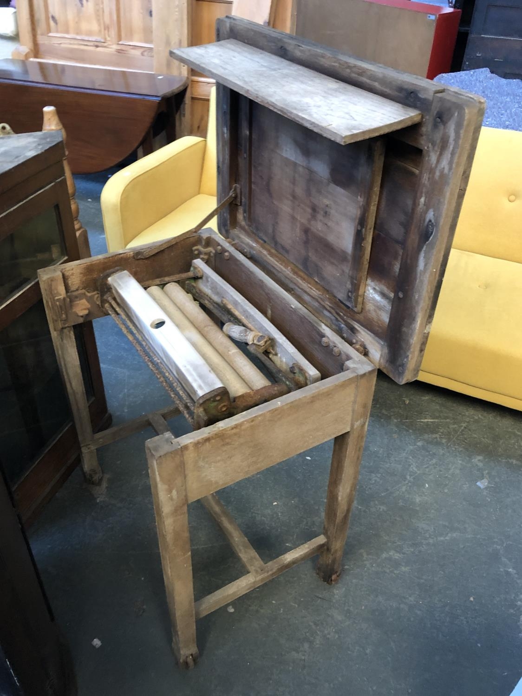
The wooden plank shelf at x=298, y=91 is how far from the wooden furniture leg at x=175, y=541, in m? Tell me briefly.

Around 1.13 m.

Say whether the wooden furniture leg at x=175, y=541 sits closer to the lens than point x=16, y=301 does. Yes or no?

yes

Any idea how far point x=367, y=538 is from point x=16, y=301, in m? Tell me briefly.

Roughly 1.36 m.

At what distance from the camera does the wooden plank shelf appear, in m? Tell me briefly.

Around 2.09 m.

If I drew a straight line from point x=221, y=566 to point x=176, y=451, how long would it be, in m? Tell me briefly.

0.91 m

